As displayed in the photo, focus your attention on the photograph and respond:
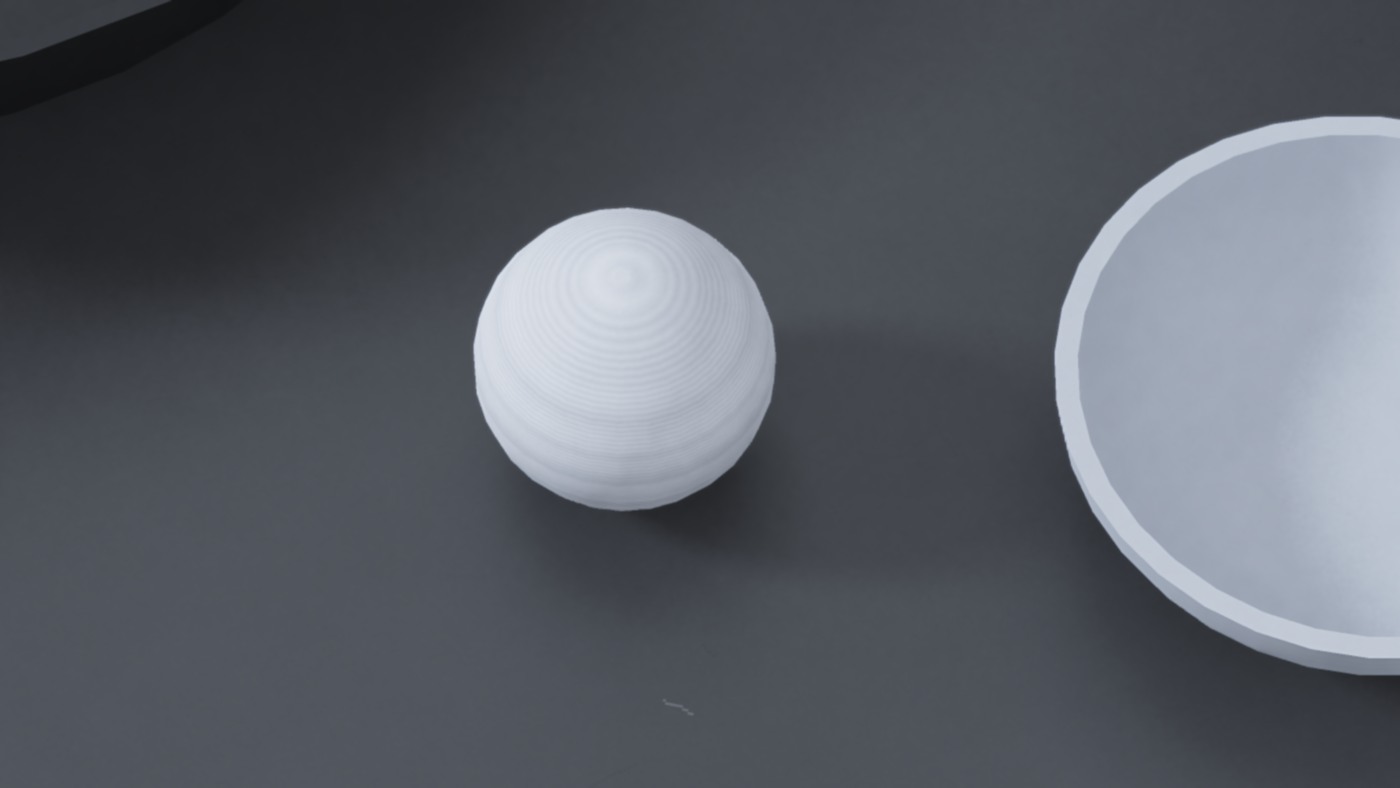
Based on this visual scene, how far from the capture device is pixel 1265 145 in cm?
65.2

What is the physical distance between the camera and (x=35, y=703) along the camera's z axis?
63.6 cm

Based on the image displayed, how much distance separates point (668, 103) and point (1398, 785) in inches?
5.67

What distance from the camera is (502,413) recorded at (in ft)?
2.07

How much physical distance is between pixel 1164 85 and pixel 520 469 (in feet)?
0.36

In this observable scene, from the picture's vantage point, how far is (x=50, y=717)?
24.98 inches

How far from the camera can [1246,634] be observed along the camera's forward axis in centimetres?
61.6

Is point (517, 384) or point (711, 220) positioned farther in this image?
point (711, 220)

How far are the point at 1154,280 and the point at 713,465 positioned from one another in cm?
6.8

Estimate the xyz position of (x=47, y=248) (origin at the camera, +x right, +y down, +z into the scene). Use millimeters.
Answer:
(-91, -20, 673)

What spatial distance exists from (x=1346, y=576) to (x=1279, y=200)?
5.4 centimetres

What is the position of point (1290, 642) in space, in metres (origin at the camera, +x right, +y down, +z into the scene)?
(0.075, 0.031, 0.612)

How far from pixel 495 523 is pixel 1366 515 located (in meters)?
0.12

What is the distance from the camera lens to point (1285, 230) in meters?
0.66

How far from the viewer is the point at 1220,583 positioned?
2.090 ft

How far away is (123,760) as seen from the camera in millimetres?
631

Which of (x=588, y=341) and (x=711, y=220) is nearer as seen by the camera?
(x=588, y=341)

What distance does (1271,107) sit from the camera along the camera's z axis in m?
0.69

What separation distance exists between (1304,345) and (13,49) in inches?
7.02

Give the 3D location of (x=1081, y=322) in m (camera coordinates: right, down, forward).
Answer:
(0.050, -0.009, 0.637)
